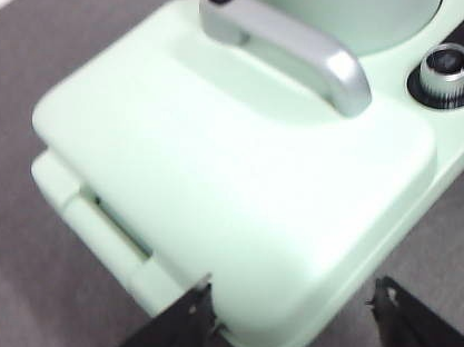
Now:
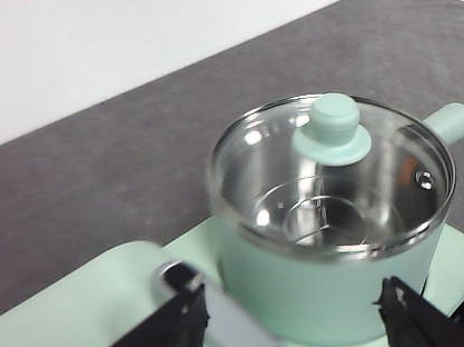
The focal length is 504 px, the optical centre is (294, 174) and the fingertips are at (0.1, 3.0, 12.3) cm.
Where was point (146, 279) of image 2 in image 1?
[197, 18]
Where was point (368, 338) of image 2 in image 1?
[394, 43]
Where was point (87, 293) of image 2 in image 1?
[154, 35]
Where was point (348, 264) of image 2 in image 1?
out of view
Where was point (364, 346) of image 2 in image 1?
[390, 49]
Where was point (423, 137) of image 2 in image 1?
out of view
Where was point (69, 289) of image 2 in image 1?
[140, 36]
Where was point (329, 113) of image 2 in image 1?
out of view
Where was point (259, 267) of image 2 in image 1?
out of view
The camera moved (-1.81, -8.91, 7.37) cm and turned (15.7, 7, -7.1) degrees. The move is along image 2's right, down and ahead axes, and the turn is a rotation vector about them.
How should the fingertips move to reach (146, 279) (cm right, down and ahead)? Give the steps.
In image 1: (197, 18)
Lens distortion: small
Corrected for the turn = (197, 18) rotated by (-15.7, -7, 7.1) degrees = (149, 144)
Shift in y = 144 − 279 = -135 px
Pixels from centre = 144 − 174 = -30 px
Depth = (focal length × move down − pixels from centre × move ahead) / shift = (504 × (-8.91) − (-30) × 7.37) / (-135) = (-4490.64 − (-221.1)) / (-135) = -4269.54 / (-135) = 31.6 cm
Right of the camera = (x − centre x) × depth / focal length = (146 − 294) × 31.6 / 504 = -9.3 cm
Down from the camera = (y − centre y) × depth / focal length = (279 − 174) × 31.6 / 504 = 6.6 cm
From the fingertips = (right, down, depth) − fingertips = (-9.3, 6.6, 31.6) − (0.1, 3.0, 12.3) = (-9.4, 3.6, 19.3) cm
Between the fingers? no
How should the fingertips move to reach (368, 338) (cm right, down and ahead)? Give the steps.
In image 1: (394, 43)
Lens distortion: small
Corrected for the turn = (394, 43) rotated by (-15.7, -7, 7.1) degrees = (335, 194)
Shift in y = 194 − 338 = -144 px
Pixels from centre = 194 − 174 = 20 px
Depth = (focal length × move down − pixels from centre × move ahead) / shift = (504 × (-8.91) − 20 × 7.37) / (-144) = (-4490.64 − 147.4) / (-144) = -4638.04 / (-144) = 32.2 cm
Right of the camera = (x − centre x) × depth / focal length = (368 − 294) × 32.2 / 504 = 4.7 cm
Down from the camera = (y − centre y) × depth / focal length = (338 − 174) × 32.2 / 504 = 10.5 cm
From the fingertips = (right, down, depth) − fingertips = (4.7, 10.5, 32.2) − (0.1, 3.0, 12.3) = (4.6, 7.5, 19.9) cm
Between the fingers? no
